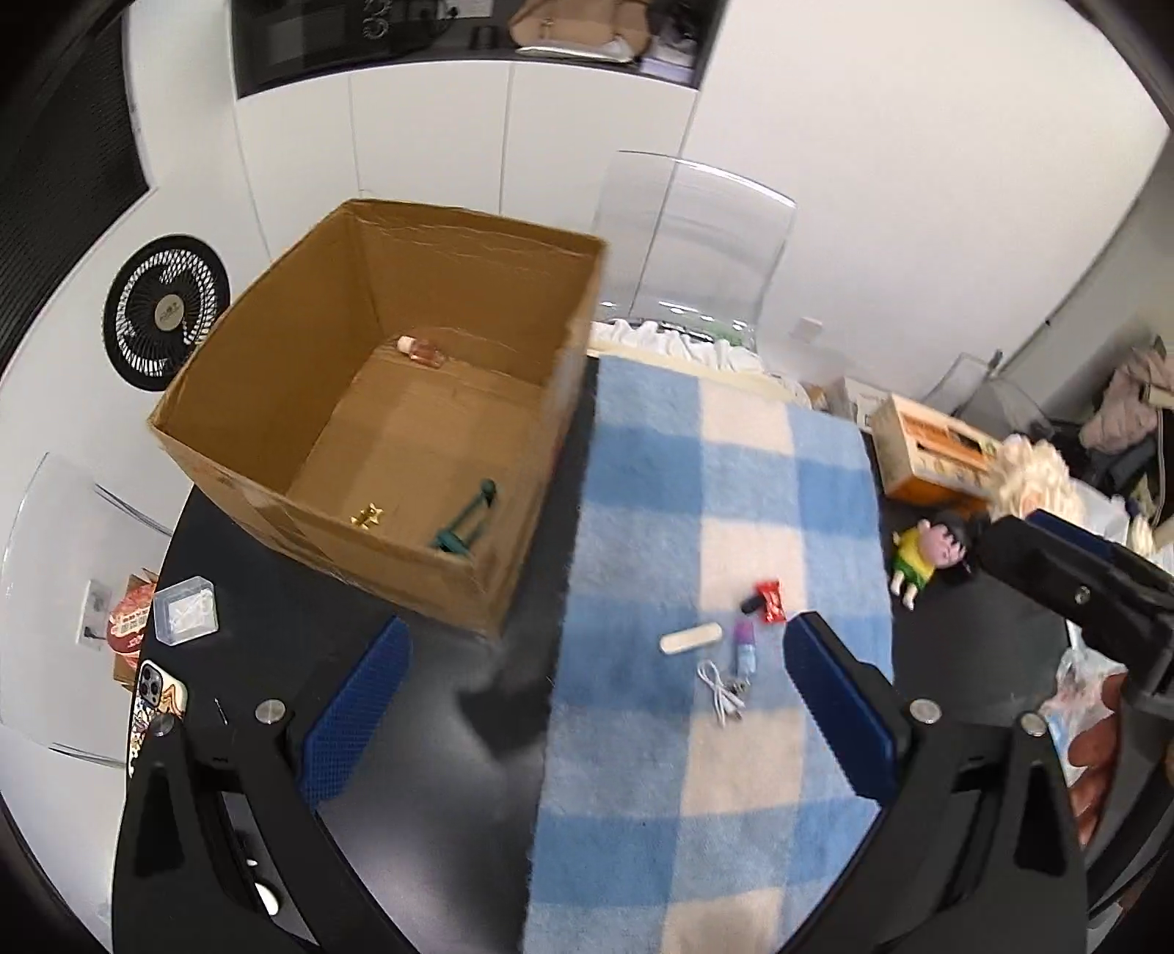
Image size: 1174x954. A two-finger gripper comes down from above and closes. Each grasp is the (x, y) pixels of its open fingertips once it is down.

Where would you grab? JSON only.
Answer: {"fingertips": [[758, 574], [768, 634]]}

